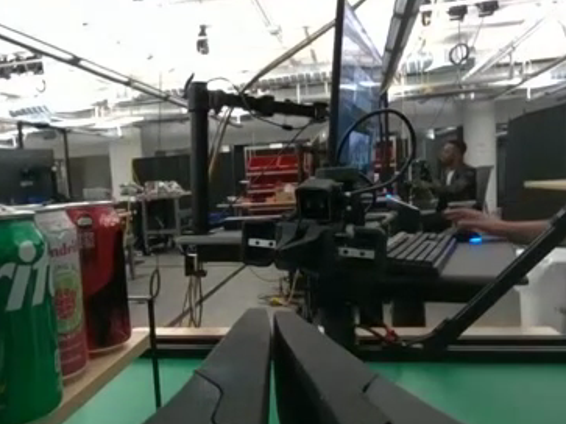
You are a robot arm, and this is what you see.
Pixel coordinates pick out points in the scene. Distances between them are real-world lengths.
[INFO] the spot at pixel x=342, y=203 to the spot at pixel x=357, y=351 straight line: 27 cm
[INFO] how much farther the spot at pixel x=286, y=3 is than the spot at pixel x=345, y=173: 402 cm
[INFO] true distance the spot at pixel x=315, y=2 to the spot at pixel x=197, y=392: 502 cm
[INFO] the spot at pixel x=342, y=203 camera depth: 65 cm
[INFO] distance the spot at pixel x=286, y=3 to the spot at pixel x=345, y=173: 442 cm
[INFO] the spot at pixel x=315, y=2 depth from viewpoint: 470 cm
